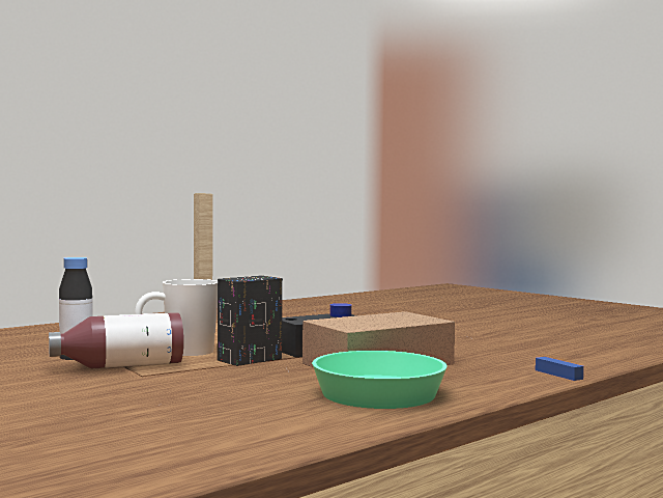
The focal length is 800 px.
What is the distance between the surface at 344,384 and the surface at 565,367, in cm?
31 centimeters
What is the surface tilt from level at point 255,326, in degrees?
90 degrees
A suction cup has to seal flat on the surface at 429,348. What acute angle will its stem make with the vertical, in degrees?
90 degrees
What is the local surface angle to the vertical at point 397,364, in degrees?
20 degrees
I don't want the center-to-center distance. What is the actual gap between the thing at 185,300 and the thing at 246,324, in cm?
4 centimeters
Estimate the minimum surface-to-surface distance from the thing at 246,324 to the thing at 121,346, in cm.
5 centimeters
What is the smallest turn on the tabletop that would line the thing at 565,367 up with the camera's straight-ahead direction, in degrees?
31 degrees
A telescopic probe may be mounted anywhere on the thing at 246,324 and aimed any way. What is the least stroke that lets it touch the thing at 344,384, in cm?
14 centimeters
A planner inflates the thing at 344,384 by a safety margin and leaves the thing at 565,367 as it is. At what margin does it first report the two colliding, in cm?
17 centimeters
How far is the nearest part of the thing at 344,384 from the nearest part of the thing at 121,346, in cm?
19 centimeters
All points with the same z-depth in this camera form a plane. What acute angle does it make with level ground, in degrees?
86 degrees
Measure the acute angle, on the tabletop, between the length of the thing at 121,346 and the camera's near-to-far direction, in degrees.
68 degrees
